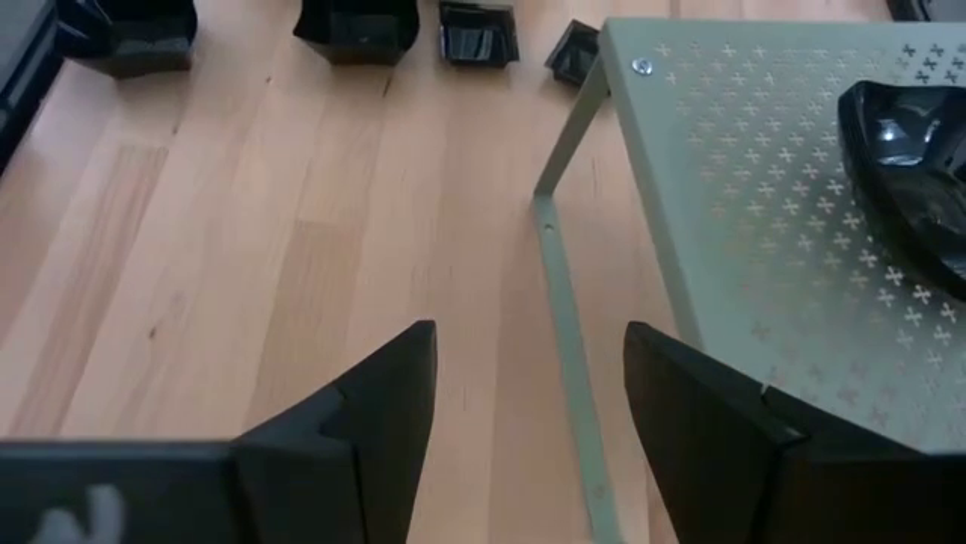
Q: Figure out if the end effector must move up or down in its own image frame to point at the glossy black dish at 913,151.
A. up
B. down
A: A. up
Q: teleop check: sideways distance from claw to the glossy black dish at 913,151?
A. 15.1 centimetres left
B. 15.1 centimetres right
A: B. 15.1 centimetres right
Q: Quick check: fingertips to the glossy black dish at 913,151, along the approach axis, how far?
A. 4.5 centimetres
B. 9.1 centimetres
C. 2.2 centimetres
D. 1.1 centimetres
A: B. 9.1 centimetres
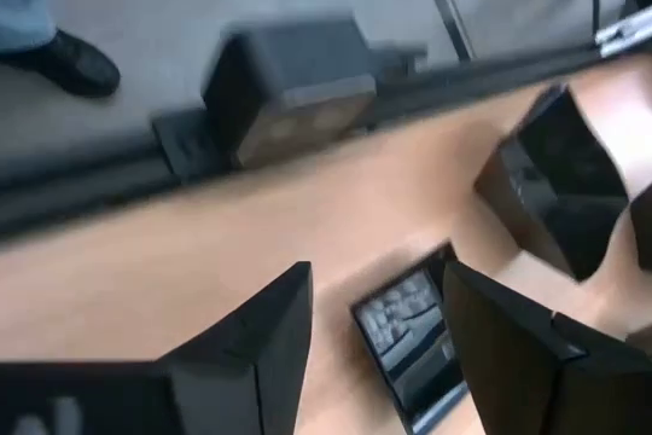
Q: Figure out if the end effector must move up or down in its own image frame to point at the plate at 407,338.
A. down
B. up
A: A. down
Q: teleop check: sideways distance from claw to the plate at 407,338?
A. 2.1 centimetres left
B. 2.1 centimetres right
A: B. 2.1 centimetres right
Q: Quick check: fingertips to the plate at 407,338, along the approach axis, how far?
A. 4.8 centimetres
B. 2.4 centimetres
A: A. 4.8 centimetres
